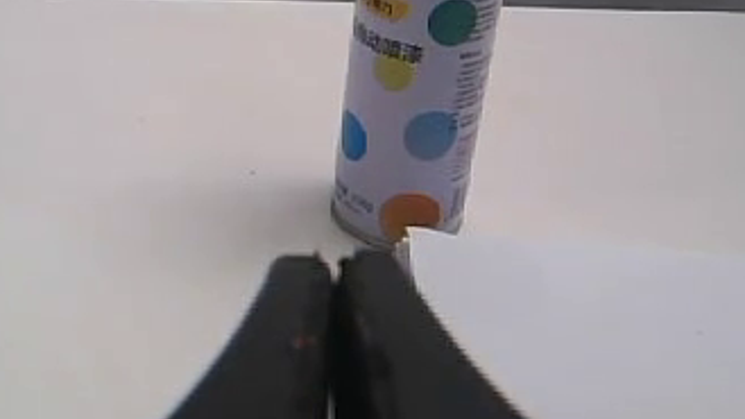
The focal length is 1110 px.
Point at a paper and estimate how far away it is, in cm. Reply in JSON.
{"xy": [739, 406], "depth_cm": 40.7}
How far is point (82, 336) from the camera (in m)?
0.413
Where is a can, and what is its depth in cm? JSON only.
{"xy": [420, 98], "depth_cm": 44.0}
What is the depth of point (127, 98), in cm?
57.8
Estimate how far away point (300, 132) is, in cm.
56.2
